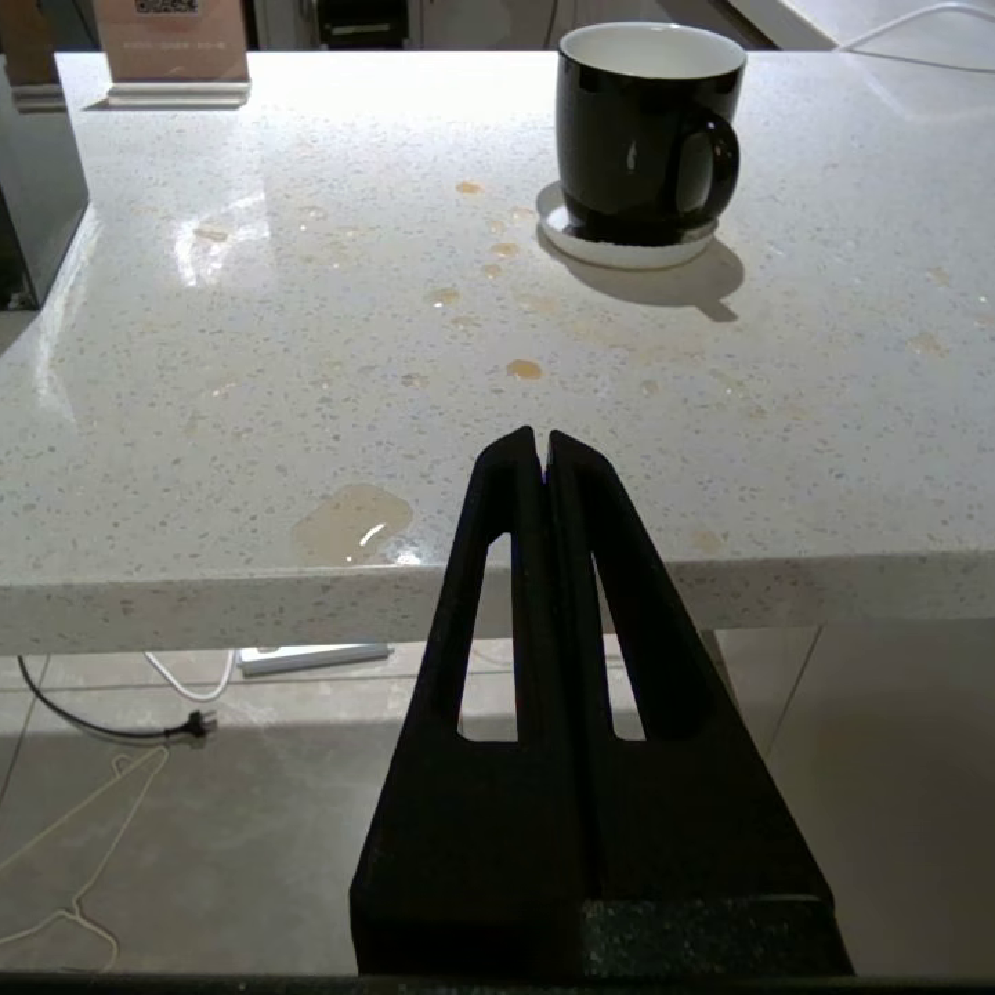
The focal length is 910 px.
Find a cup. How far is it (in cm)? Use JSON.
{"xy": [641, 131], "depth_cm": 43.4}
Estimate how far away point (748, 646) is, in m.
1.10
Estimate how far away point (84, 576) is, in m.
0.31
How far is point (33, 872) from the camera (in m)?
1.11
